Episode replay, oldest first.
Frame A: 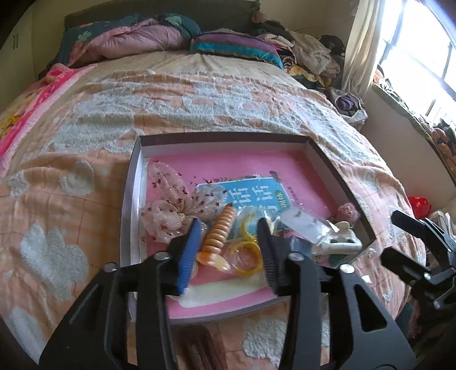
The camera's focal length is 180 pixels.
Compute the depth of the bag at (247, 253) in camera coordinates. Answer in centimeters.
Approximately 16.5 cm.
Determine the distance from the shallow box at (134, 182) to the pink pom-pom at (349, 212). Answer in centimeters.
Approximately 28.2 cm.
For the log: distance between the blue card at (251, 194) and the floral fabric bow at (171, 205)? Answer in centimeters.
Approximately 10.6 cm.
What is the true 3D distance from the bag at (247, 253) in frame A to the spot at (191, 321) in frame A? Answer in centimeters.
Approximately 8.8 cm.
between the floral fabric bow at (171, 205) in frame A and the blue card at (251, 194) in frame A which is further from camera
The blue card.
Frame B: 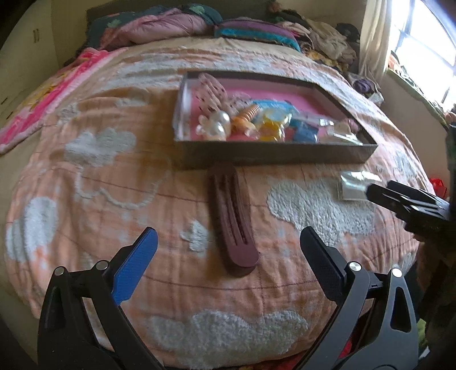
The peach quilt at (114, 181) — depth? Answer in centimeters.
Approximately 16.4 cm.
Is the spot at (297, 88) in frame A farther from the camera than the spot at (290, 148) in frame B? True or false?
True.
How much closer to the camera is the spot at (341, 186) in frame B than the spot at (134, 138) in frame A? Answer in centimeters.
7.0 cm.
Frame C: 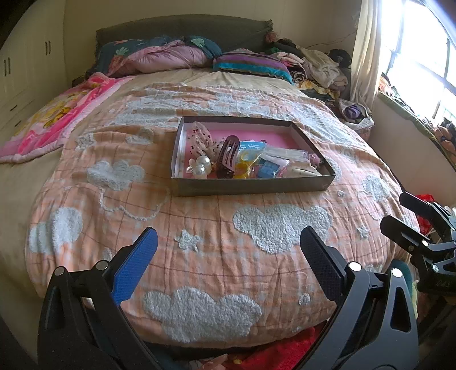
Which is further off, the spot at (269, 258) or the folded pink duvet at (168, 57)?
The folded pink duvet at (168, 57).
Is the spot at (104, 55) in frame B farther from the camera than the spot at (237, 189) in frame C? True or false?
True.
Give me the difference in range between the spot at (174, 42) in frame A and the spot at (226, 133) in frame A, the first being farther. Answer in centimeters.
Approximately 56.4 cm.
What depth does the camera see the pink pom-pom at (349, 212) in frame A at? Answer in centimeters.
Approximately 19.9 cm.
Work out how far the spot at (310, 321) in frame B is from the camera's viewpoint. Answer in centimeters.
Approximately 11.6 cm.
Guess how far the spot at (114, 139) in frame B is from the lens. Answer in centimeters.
Approximately 20.6 cm.
